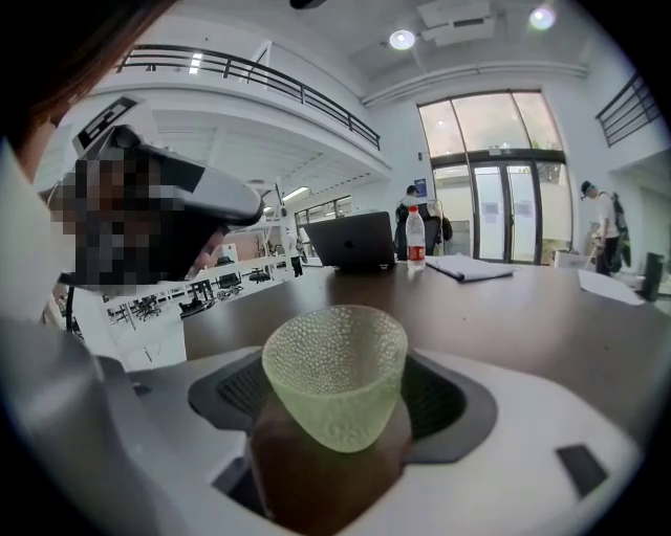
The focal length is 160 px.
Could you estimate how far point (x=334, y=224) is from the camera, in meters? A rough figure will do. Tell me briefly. Depth: 0.5 m.
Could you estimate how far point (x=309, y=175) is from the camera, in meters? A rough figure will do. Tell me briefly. Depth: 3.4 m.
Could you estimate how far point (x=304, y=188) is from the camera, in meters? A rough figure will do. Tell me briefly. Depth: 3.6 m.
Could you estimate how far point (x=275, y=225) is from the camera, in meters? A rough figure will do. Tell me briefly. Depth: 1.7 m.
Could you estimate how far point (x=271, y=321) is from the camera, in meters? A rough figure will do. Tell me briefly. Depth: 0.3 m.
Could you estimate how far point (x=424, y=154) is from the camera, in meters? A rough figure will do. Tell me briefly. Depth: 2.9 m.
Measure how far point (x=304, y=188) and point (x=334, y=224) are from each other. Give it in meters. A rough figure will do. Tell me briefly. roughly 3.7 m
